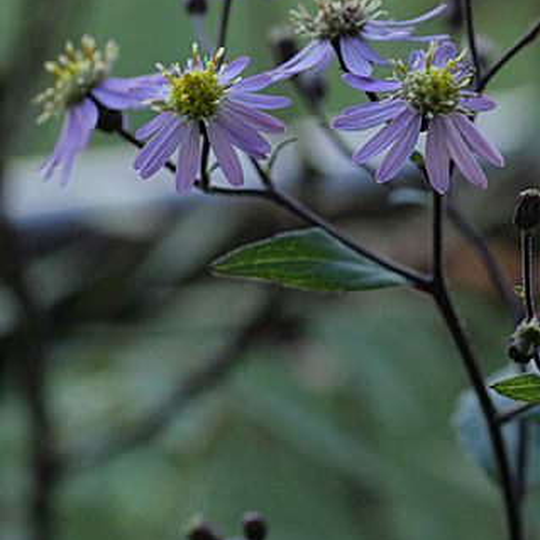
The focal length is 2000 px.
<question>I'd like the distance from the camera to the purple flower at (346, 29).</question>
<answer>Around 263mm.</answer>
